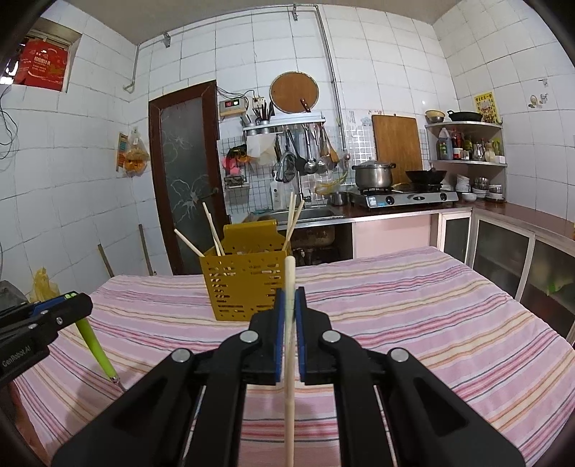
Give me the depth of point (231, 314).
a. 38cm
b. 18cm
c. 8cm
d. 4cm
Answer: a. 38cm
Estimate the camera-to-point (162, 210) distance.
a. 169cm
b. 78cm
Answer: a. 169cm
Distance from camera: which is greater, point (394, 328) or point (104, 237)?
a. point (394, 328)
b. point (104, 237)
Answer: b. point (104, 237)
